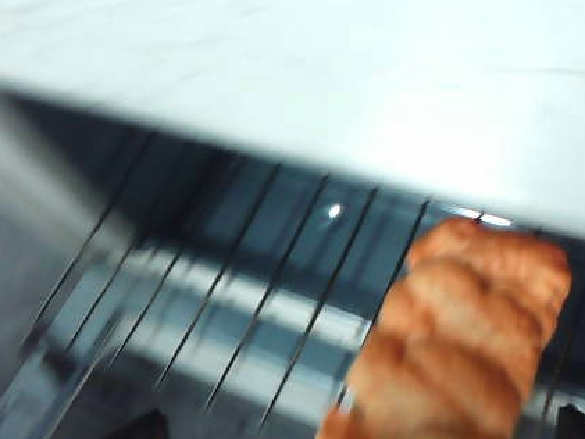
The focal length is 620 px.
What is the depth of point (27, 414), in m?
0.331
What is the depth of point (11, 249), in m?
0.380
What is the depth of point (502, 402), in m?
0.180
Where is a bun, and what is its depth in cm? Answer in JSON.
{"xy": [448, 379], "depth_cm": 17.9}
